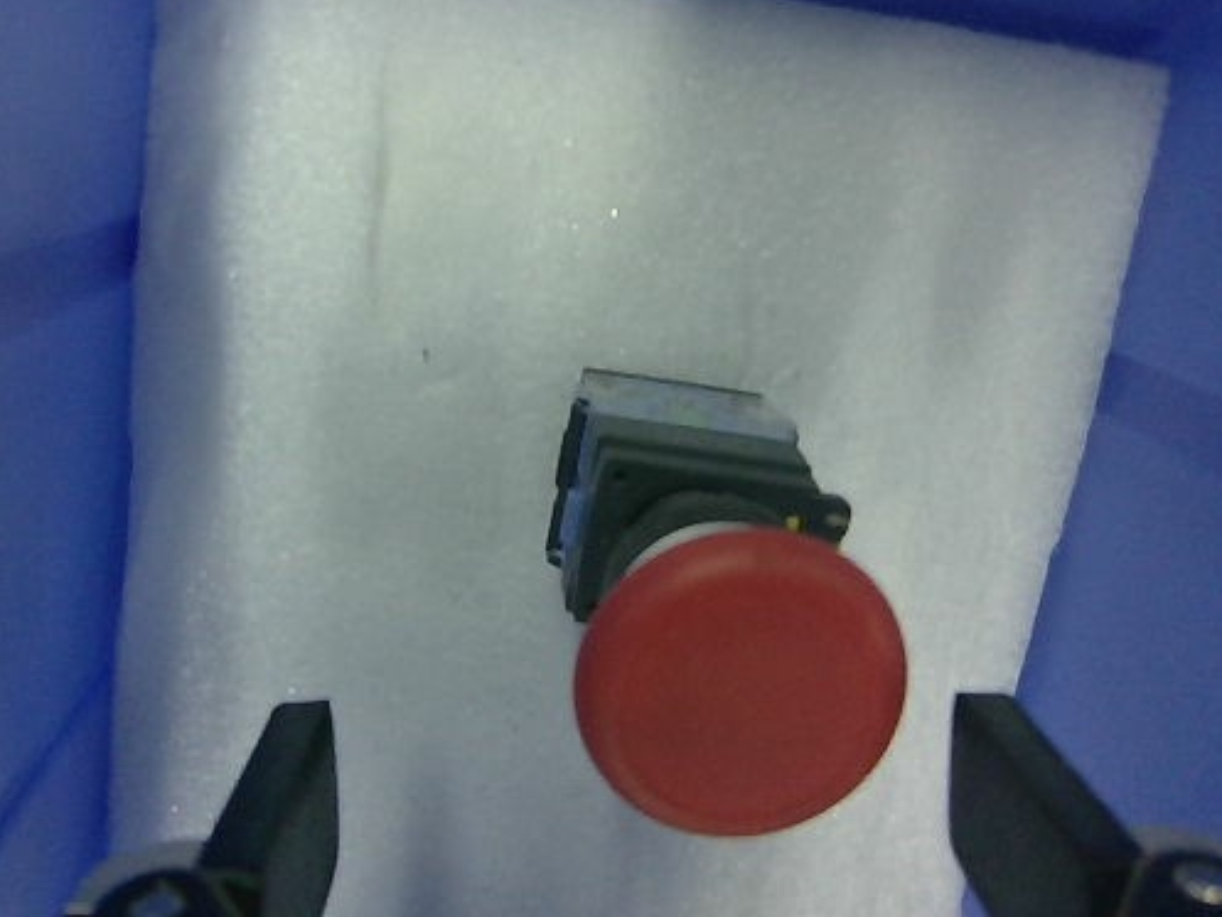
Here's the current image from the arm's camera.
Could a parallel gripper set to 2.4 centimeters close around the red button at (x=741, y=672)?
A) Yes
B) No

B

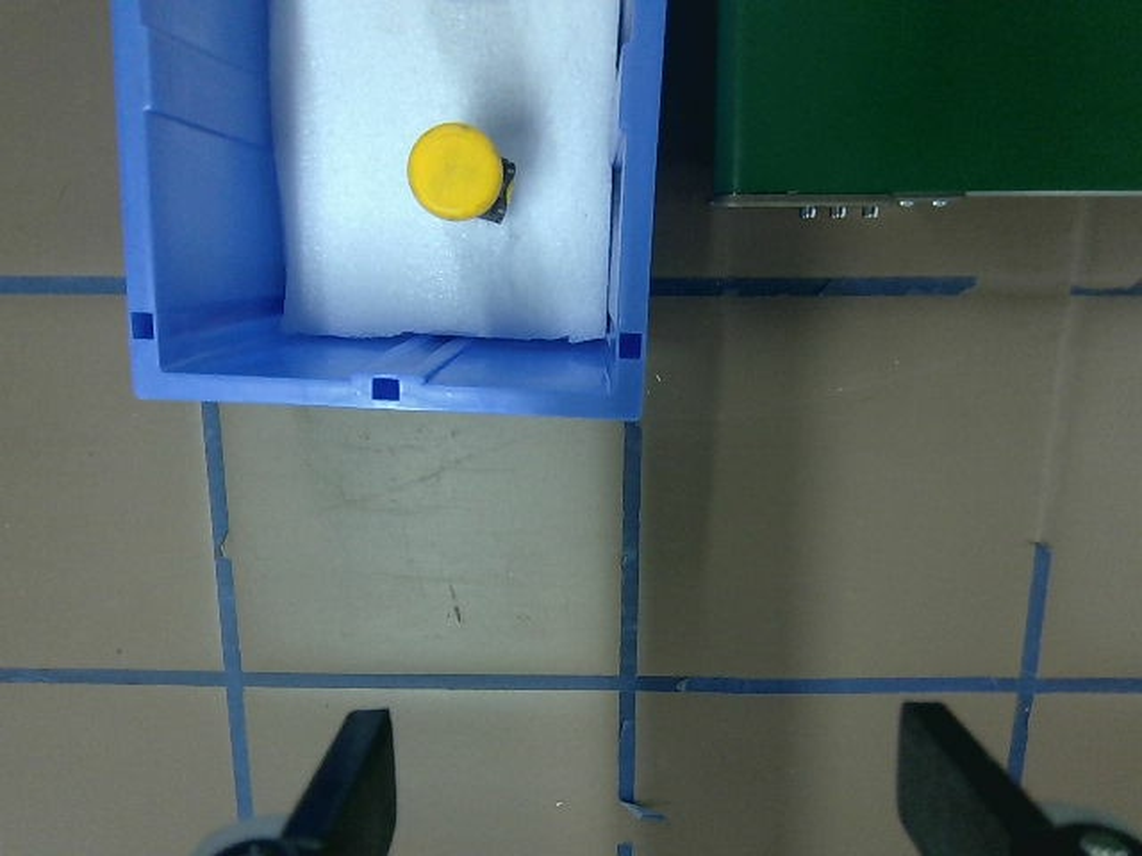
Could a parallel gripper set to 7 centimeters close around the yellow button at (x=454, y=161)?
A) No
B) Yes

B

